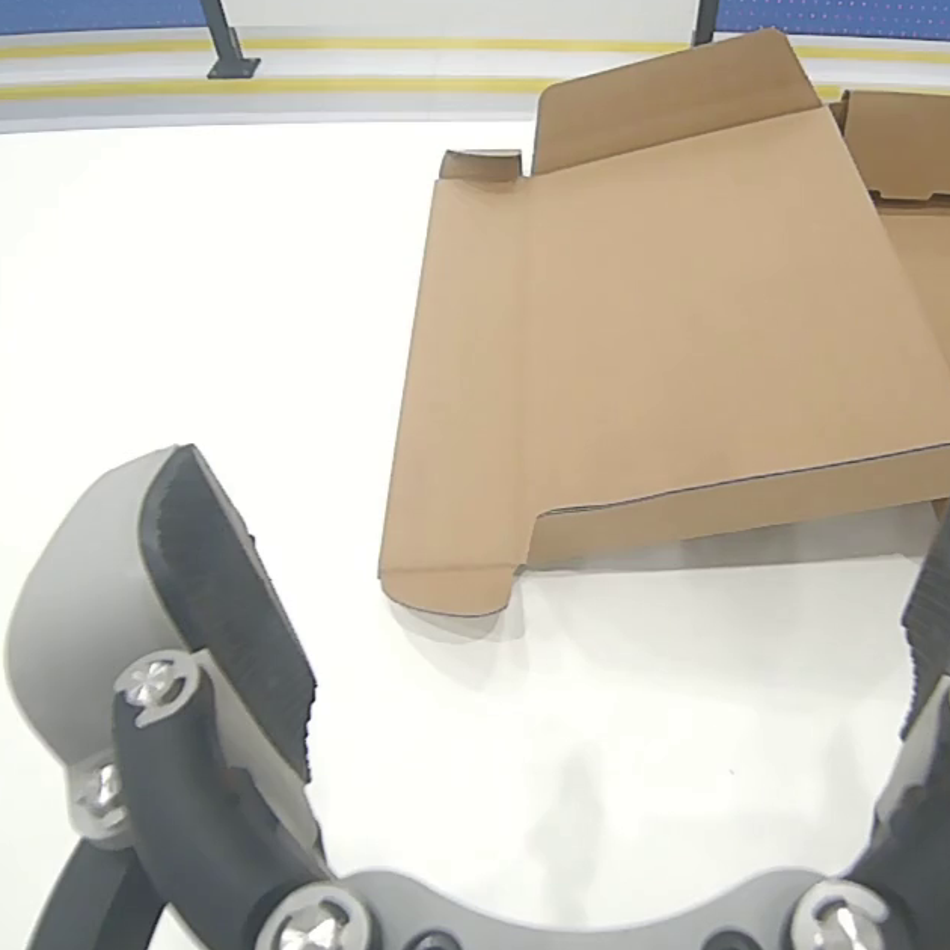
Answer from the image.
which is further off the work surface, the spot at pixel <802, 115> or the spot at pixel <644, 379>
spot at pixel <802, 115>
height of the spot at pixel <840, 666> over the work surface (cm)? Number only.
0.0
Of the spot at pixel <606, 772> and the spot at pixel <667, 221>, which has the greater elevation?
spot at pixel <667, 221>
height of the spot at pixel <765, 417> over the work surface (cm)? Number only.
4.3
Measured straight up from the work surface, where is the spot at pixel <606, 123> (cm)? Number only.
4.2
